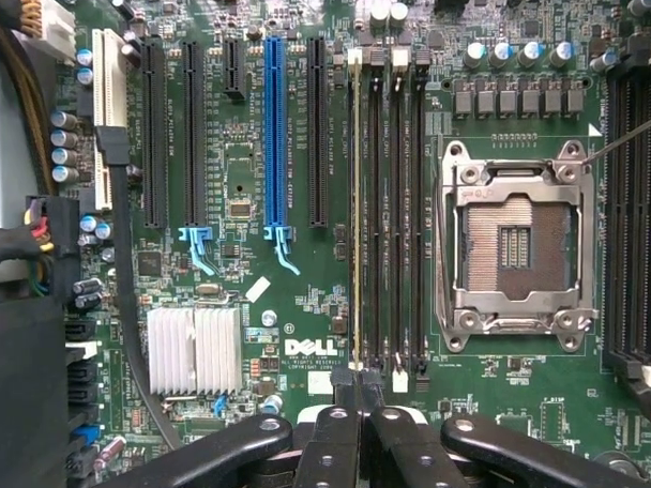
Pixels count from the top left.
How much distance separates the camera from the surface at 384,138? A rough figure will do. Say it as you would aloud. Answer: Two hundred nine millimetres.
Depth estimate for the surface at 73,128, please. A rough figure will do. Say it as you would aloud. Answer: Two hundred nineteen millimetres.
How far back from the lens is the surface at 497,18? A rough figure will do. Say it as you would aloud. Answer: Two hundred six millimetres.
